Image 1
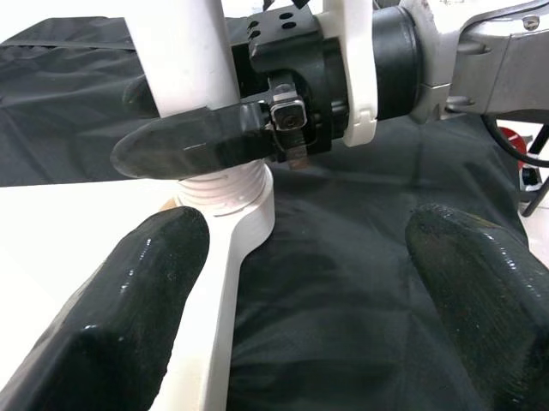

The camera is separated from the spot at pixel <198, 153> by 13.0 centimeters.
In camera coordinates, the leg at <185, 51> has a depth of 13.4 centimeters.
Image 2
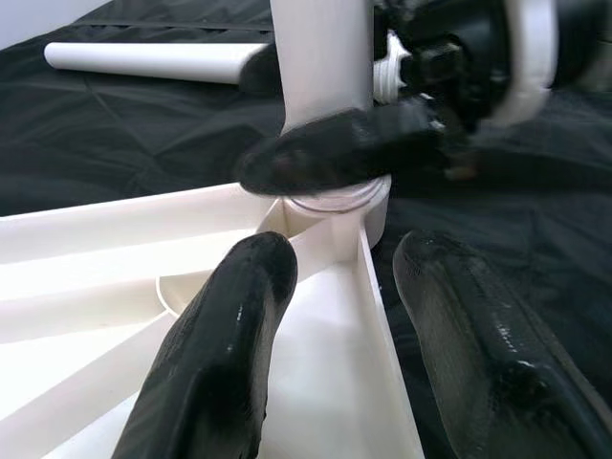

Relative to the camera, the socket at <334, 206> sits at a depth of 16.5 centimeters.
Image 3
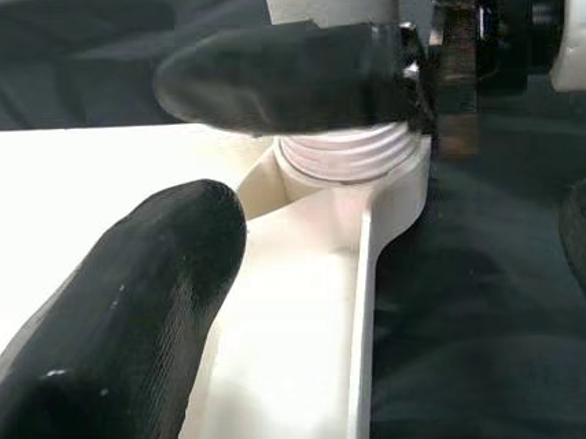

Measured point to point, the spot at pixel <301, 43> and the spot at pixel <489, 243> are 14.8 centimeters apart.
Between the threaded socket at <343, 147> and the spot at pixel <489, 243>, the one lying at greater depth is the spot at pixel <489, 243>.
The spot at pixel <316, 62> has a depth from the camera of 12.2 centimeters.
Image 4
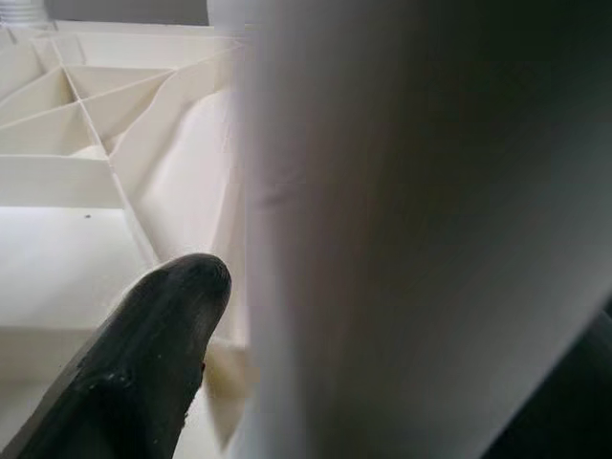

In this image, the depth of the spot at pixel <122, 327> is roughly 6.3 centimeters.
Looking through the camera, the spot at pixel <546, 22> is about 11.3 centimeters away.
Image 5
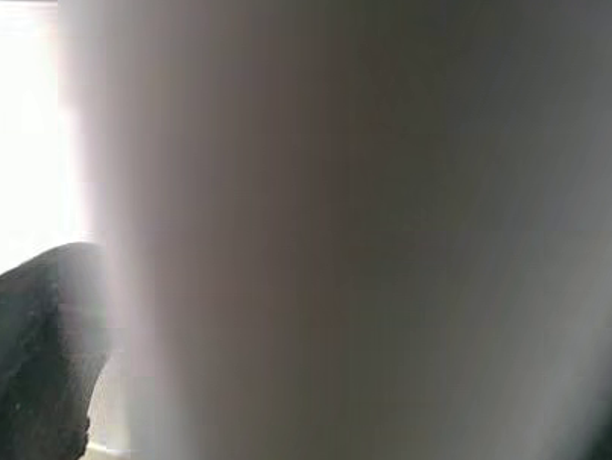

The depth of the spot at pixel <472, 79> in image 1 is 13.8 centimeters.
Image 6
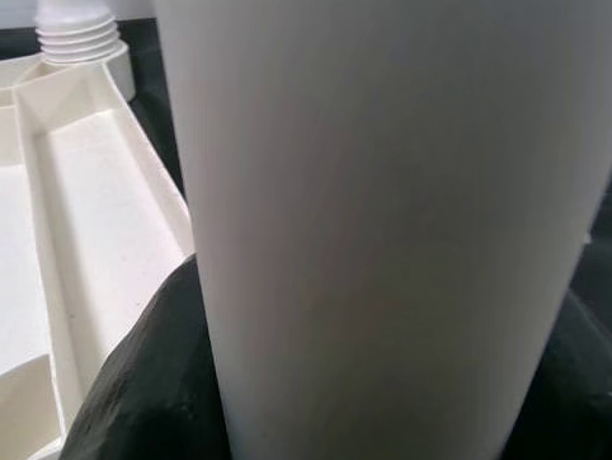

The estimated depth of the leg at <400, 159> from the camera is 4.9 centimeters.
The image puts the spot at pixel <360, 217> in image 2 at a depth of 17.0 centimeters.
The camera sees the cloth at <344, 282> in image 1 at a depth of 21.8 centimeters.
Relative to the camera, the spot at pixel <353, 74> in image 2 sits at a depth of 13.5 centimeters.
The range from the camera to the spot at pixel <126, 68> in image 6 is 38.3 centimeters.
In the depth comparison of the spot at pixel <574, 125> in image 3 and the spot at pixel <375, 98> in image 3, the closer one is the spot at pixel <375, 98> in image 3.
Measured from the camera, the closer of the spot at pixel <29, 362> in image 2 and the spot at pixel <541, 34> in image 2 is the spot at pixel <541, 34> in image 2.
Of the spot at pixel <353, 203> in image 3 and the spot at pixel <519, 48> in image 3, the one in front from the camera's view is the spot at pixel <519, 48> in image 3.
